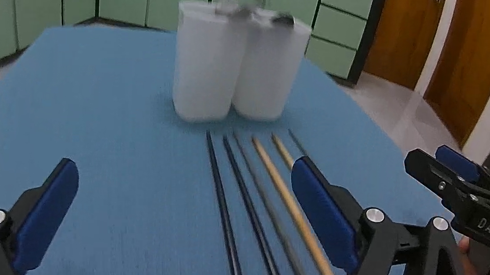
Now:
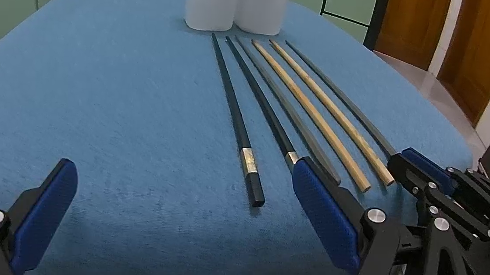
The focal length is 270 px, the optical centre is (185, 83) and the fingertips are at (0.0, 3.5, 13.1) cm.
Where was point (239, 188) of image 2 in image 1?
out of view
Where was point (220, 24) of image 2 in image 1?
[215, 111]
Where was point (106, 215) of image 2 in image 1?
out of view
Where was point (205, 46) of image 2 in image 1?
[199, 157]
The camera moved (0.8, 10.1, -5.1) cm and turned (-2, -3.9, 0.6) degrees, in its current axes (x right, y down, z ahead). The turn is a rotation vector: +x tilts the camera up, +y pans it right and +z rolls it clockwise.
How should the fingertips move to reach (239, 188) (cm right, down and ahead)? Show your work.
Same point in image 1: out of view, so can't triangulate
Depth by eye ≈ 14.2 cm
Right of the camera ≈ 3.0 cm
Down from the camera ≈ 5.9 cm
Offset = (right, down, depth) − fingertips = (3.0, 5.9, 14.2) − (0.0, 3.5, 13.1) = (3.0, 2.4, 1.1) cm
If I closed now, would that point be between the fingertips? no
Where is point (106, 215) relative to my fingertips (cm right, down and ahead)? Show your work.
Same point in image 1: out of view, so can't triangulate
Depth by eye ≈ 11.9 cm
Right of the camera ≈ -3.9 cm
Down from the camera ≈ 6.6 cm
Offset = (right, down, depth) − fingertips = (-3.9, 6.6, 11.9) − (0.0, 3.5, 13.1) = (-3.9, 3.1, -1.2) cm
If I closed now, would that point be between the fingertips? no
